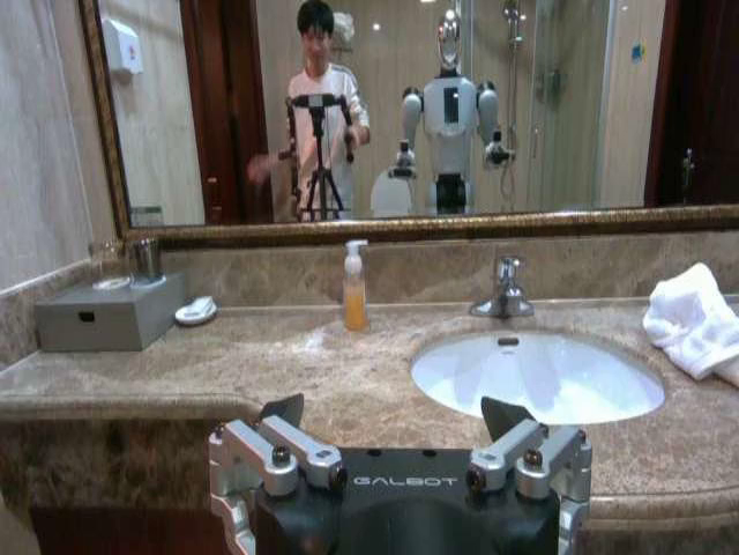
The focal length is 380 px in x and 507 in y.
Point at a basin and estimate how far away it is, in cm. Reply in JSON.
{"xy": [537, 378], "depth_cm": 68.7}
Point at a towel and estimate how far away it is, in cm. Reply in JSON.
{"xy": [696, 319], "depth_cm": 65.8}
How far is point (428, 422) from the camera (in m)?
0.553
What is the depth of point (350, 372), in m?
0.691
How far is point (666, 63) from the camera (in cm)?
175.1
